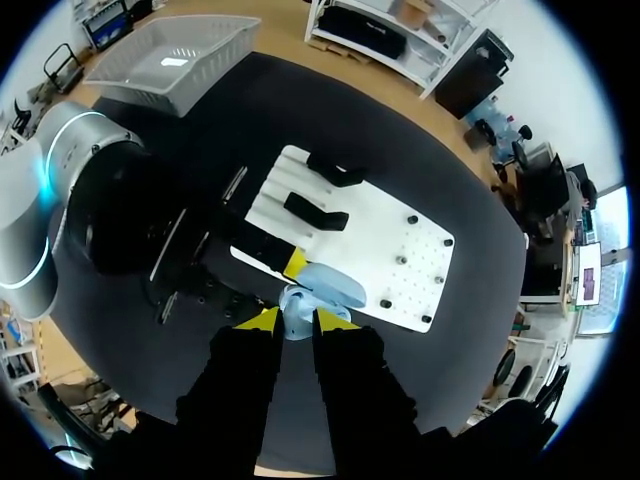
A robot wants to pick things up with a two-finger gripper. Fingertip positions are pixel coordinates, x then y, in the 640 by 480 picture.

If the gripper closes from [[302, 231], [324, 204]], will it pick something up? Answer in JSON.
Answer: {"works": true}

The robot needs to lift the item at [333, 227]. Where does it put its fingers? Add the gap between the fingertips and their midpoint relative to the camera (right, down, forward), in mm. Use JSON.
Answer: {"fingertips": [[304, 233], [319, 200]], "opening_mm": 43, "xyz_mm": [7, -20, 242]}

